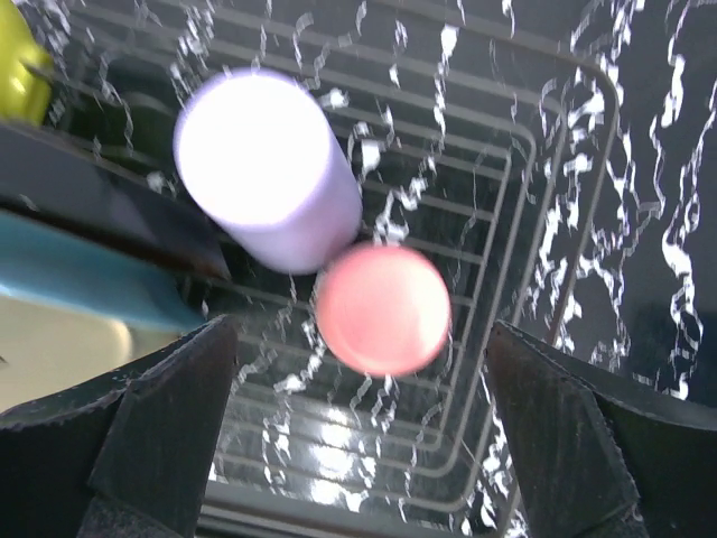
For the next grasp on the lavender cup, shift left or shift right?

Left

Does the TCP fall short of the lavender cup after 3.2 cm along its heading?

Yes

